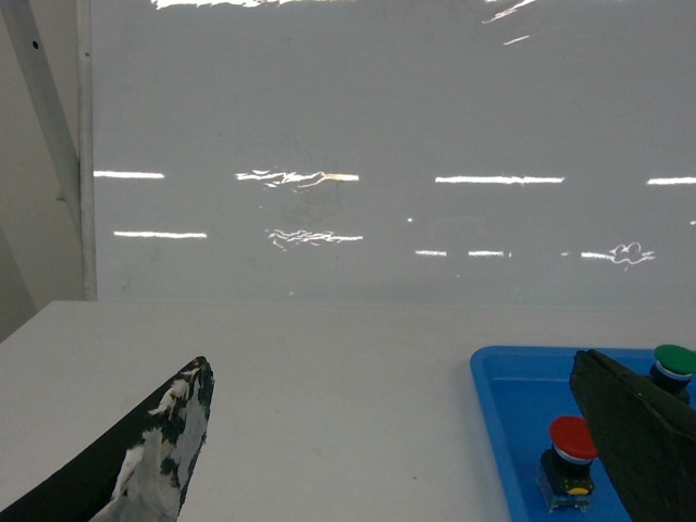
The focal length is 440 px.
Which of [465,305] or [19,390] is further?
[465,305]

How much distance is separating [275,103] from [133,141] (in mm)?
209

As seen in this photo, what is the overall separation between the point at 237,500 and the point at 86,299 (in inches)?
17.42

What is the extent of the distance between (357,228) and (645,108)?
0.42 meters

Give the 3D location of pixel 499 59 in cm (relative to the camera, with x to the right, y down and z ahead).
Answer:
(18.5, -28.7, 58.4)

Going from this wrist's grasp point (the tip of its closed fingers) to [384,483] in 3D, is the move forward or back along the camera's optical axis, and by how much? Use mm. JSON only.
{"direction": "forward", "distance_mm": 286}

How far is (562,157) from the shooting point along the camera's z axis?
60.9cm

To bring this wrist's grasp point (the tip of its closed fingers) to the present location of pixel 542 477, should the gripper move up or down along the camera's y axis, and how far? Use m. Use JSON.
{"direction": "down", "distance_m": 0.145}

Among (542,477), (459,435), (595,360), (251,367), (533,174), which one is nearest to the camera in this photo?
(595,360)

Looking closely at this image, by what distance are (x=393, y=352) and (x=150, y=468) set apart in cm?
47.9

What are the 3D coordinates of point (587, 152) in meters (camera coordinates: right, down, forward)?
(0.314, -0.169, 0.608)

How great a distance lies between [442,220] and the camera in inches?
24.68

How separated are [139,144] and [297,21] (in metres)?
0.28

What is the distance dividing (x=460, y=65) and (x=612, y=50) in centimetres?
20.1

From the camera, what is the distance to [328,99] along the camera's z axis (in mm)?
600

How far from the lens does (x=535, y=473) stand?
38.7cm

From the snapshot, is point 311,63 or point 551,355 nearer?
point 551,355

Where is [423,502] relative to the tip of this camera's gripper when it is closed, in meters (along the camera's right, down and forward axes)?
(0.044, 0.168, 0.269)

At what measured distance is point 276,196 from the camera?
0.63 m

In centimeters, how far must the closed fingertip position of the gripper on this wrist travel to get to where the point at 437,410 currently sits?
38.4

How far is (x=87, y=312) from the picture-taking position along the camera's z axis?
0.62 meters

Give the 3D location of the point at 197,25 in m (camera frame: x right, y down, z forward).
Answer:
(-0.217, -0.335, 0.588)

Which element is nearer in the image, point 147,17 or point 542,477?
point 542,477

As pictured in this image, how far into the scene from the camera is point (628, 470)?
85 millimetres

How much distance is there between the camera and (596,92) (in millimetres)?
591

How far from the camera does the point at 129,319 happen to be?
0.61 metres

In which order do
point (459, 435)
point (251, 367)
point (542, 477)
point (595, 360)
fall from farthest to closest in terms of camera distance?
point (251, 367)
point (459, 435)
point (542, 477)
point (595, 360)
